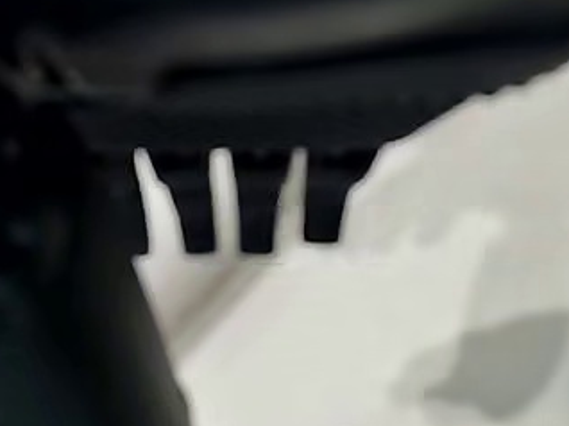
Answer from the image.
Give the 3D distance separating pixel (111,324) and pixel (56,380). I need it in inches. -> Somewhere around 0.4 in.
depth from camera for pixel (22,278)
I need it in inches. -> I'd say 2.5 in.
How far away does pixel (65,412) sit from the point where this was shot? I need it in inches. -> Estimated at 2.8 in.
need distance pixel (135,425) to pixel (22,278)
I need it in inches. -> Around 1.3 in.
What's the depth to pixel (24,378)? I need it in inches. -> Approximately 2.6 in.
